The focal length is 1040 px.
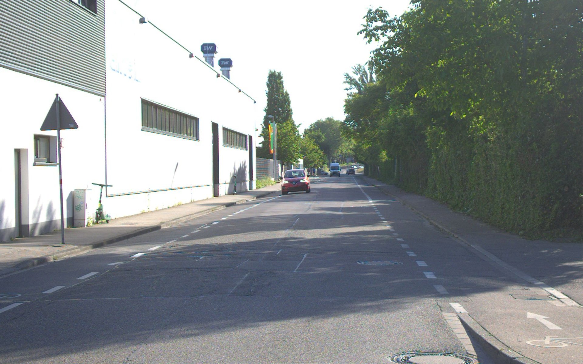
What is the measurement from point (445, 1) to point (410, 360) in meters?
17.4

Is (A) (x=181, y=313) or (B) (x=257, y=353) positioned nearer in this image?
(B) (x=257, y=353)

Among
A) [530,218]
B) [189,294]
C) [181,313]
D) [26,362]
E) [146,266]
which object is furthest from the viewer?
[530,218]

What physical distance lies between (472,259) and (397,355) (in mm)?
10466

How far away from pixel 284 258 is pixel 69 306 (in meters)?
6.38

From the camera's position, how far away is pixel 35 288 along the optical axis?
575 inches

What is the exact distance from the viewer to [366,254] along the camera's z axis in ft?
63.9

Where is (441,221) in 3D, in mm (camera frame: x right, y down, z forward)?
(4693, 1333, 32137)

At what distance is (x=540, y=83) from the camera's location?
26162 millimetres

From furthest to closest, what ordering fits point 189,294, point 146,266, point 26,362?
1. point 146,266
2. point 189,294
3. point 26,362

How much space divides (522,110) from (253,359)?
17.8 meters

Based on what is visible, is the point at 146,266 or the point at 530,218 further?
the point at 530,218

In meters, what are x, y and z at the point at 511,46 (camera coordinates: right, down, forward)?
(4.98, -2.93, 23.30)

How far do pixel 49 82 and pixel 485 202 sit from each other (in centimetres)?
1532

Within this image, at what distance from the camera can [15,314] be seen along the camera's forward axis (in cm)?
1181

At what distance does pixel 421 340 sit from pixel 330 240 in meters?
12.9

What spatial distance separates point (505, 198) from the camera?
1136 inches

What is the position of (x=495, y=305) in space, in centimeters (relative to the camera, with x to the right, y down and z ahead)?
(246, 152, 1247)

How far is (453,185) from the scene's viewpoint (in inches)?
1802

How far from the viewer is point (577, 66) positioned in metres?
22.0

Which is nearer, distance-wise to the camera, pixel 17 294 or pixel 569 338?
pixel 569 338

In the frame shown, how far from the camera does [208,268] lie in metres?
16.5

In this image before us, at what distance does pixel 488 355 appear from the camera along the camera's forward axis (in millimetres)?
9040
